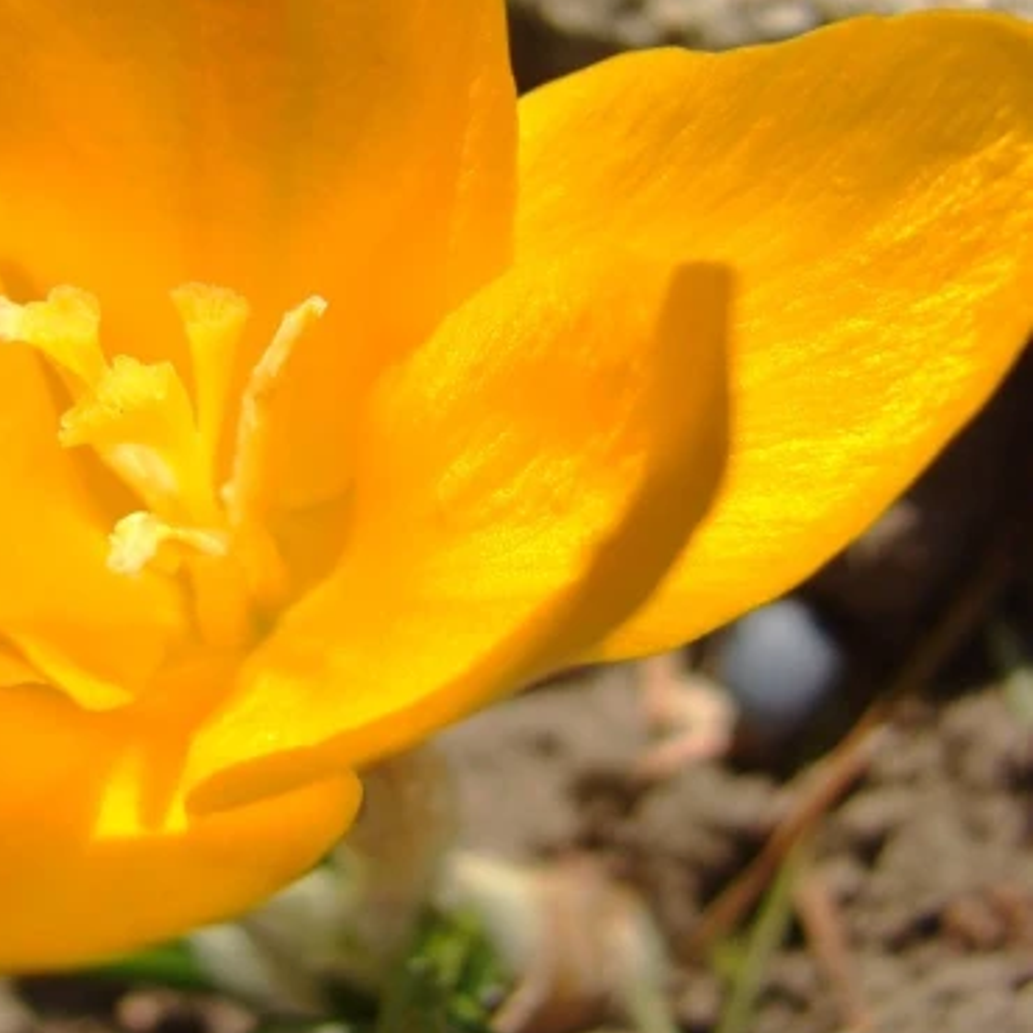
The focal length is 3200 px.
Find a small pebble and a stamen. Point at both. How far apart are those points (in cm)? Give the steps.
Small pebble: at (777, 668), depth ≈ 14.2 cm
Stamen: at (171, 439), depth ≈ 10.7 cm
Gap across the image ≈ 2.8 cm
Depth gap = 14.2 − 10.7 = 3.5 cm
Total distance = √(gap across the image² + depth gap²) = √(2.8² + 3.5²) = 4.5 cm
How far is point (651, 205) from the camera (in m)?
0.100
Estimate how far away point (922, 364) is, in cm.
9.5
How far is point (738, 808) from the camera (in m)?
0.142
